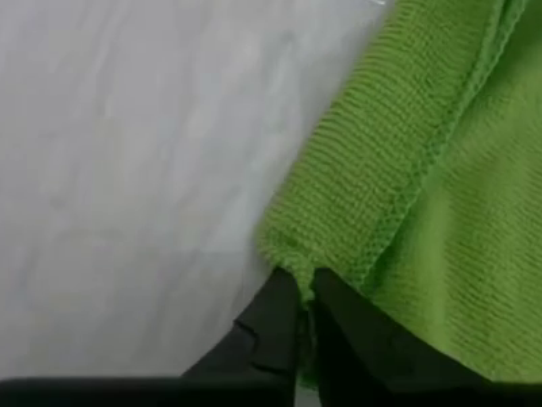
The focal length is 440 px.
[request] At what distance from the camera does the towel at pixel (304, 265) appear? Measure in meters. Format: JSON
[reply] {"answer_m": 0.108}
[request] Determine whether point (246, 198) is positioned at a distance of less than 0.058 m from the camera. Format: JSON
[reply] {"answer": false}
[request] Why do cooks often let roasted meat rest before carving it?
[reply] Resting helps the meat keep more of its juices when it is cut.
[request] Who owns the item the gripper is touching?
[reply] The photo doesn't show who owns it, so I can't tell.
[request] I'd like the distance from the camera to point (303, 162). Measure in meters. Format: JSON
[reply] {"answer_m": 0.117}
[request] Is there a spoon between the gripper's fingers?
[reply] No, there is no spoon between the gripper's fingers.
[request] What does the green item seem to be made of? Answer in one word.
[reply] Fabric
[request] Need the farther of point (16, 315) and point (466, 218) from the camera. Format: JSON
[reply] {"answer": "point (466, 218)"}
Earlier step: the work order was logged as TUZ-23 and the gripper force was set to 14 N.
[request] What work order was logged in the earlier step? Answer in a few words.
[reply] Work order TUZ-23
